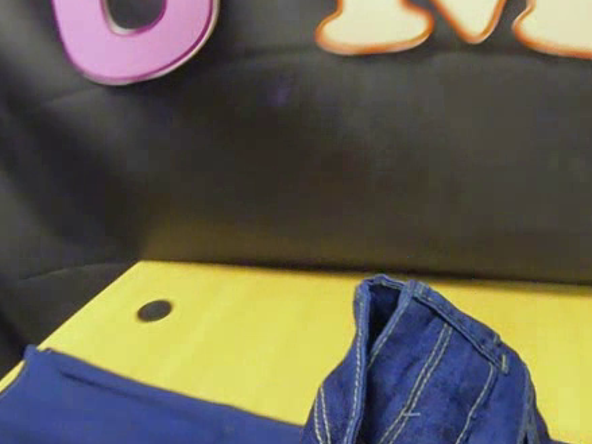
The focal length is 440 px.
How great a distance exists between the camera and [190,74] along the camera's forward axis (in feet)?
1.29

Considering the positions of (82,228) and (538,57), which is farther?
(82,228)

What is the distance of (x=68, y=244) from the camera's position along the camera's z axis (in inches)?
22.09

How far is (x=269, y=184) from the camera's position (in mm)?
435

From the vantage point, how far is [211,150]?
432 mm

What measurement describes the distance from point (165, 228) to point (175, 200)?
0.165 feet

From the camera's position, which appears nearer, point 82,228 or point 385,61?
point 385,61

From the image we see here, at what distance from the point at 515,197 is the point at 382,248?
0.15 m

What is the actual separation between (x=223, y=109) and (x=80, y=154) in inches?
8.30

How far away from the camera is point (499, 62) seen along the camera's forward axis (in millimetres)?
302

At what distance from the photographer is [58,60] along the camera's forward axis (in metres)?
0.42

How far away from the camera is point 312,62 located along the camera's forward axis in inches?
14.01

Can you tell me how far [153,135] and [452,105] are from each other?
11.82 inches

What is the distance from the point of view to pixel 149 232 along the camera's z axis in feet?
1.70

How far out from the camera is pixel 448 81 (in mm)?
327

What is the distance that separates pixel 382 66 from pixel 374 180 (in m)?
0.12

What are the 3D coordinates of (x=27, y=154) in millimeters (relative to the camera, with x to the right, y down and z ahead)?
(-365, -123, 504)

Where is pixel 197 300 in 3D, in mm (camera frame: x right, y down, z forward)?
(-105, 91, 439)

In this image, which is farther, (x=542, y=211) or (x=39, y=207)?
(x=39, y=207)

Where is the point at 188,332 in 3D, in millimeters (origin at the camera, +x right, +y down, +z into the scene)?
(-104, 115, 387)

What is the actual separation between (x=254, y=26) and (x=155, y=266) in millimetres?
350
